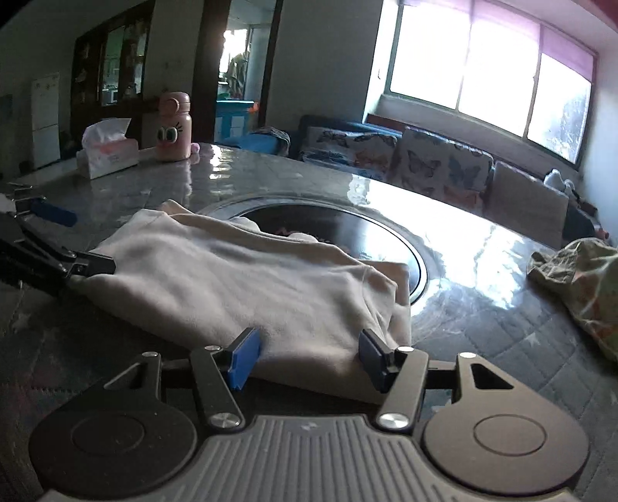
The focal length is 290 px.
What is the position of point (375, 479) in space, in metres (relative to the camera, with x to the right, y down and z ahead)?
(0.012, 0.037, 0.040)

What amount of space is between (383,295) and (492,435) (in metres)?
0.184

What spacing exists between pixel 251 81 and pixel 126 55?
1.930 metres

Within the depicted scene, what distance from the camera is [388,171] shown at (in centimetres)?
168.5

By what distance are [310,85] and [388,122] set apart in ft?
2.127

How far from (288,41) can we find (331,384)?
2395mm

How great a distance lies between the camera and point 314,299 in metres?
0.207

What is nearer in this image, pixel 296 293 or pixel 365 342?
pixel 365 342

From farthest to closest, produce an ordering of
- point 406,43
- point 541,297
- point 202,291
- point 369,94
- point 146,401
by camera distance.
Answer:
point 406,43, point 369,94, point 541,297, point 202,291, point 146,401

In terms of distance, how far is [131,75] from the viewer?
7.923 feet

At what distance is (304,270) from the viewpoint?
24.7 centimetres

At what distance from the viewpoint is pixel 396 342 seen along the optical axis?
0.649 feet

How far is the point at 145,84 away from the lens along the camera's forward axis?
90.14 inches

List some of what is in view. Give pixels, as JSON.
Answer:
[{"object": "crumpled olive patterned garment", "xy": [579, 286]}]

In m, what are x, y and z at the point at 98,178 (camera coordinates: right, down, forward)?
(-0.406, -0.173, 0.426)

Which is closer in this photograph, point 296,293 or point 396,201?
point 296,293

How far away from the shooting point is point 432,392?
16.5 centimetres

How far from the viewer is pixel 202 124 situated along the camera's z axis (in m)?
2.459
